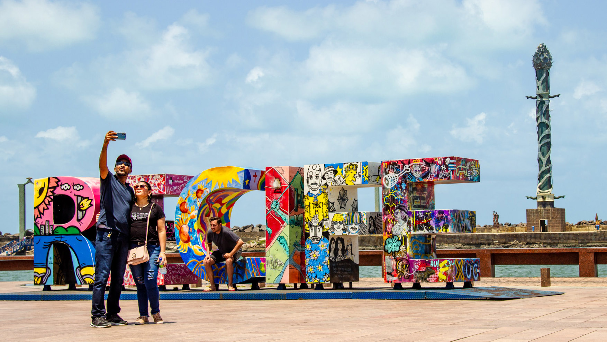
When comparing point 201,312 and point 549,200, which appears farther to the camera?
point 549,200

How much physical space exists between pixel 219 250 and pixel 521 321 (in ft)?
29.1

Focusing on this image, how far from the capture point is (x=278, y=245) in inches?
633

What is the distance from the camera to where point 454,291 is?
13.2 metres

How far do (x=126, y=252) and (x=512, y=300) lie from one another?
6730 mm

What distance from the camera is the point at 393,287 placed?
1539 cm

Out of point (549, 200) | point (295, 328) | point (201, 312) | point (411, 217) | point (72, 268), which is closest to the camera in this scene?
point (295, 328)

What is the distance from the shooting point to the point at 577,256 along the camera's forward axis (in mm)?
23422

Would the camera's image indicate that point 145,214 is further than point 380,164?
No

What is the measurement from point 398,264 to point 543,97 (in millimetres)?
47167

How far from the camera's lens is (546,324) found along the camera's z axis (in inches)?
328

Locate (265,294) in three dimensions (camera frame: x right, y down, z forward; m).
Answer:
(-0.78, 2.52, 14.32)

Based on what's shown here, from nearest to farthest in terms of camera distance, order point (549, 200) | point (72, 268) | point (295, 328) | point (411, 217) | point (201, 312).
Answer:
point (295, 328) < point (201, 312) < point (411, 217) < point (72, 268) < point (549, 200)

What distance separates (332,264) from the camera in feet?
52.0

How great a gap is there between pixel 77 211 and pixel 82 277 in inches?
64.7

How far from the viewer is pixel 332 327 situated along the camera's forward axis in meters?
8.46

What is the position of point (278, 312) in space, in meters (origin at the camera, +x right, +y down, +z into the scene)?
(-0.39, 2.22, 10.95)

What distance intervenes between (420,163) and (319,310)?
5279 mm

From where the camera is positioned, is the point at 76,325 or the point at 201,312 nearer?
the point at 76,325

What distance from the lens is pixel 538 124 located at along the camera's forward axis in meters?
57.7

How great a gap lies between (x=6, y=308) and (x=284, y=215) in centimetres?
612

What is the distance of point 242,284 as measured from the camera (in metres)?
20.4

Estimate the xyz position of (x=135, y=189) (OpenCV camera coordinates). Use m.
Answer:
(-2.33, 0.25, 9.68)
